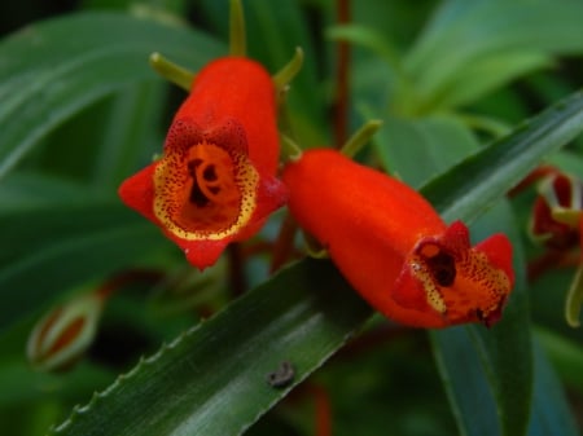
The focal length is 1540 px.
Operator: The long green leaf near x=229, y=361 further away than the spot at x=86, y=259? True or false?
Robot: False
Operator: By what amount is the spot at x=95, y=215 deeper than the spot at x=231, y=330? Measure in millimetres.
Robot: by 77 millimetres
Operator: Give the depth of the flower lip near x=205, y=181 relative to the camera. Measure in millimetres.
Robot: 175 millimetres or so.
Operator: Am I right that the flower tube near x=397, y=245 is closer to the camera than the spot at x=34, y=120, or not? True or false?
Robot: True
